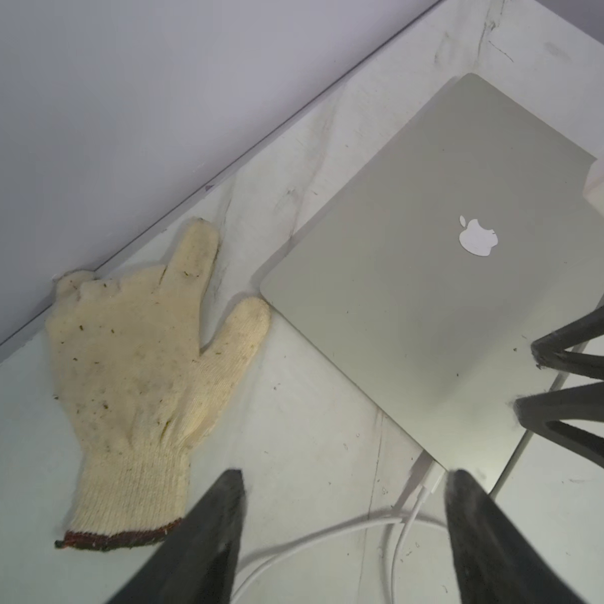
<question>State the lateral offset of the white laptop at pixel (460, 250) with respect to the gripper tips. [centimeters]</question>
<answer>right by 9.3</answer>
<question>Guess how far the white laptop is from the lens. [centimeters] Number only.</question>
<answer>29.0</answer>
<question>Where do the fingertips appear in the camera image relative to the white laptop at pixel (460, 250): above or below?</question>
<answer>below</answer>
